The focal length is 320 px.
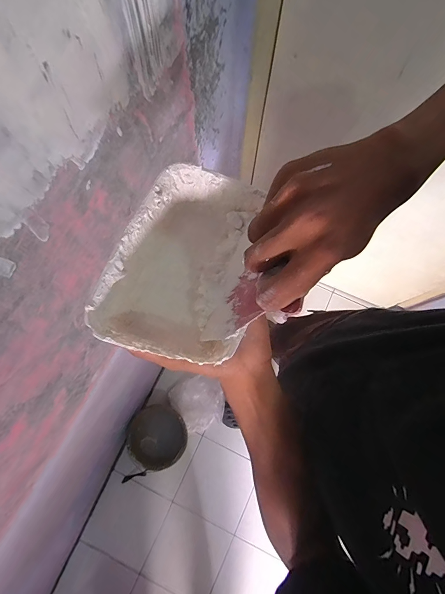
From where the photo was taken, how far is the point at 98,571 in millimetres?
1337

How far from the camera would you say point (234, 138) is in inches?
35.22

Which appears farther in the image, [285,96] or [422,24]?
[285,96]

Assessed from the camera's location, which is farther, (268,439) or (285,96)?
(285,96)

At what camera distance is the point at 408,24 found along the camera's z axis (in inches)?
21.12

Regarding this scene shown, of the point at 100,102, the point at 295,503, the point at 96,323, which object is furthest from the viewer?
the point at 100,102

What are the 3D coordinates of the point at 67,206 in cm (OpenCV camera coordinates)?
(-19.3, -11.2, 40.1)

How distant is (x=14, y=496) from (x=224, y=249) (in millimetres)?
657

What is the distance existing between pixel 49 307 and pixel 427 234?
3.420ft

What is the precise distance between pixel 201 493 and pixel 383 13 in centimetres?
165.3

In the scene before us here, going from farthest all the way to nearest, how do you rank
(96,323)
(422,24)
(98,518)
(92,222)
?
(98,518) > (422,24) > (92,222) > (96,323)

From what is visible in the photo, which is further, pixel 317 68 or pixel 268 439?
pixel 317 68

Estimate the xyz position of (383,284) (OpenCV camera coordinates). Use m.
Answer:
(0.701, -0.054, 1.403)

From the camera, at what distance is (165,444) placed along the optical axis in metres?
1.381

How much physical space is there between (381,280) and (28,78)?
1.397 meters

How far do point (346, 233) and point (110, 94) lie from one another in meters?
0.348

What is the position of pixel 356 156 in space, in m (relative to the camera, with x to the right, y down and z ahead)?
(0.089, -0.093, 0.215)

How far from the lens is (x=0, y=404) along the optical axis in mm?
446

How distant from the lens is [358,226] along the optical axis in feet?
0.665

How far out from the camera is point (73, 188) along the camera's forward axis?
398mm

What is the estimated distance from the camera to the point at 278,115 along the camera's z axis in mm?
807

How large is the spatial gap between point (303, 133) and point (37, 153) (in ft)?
2.300

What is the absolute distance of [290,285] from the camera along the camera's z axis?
0.199 meters
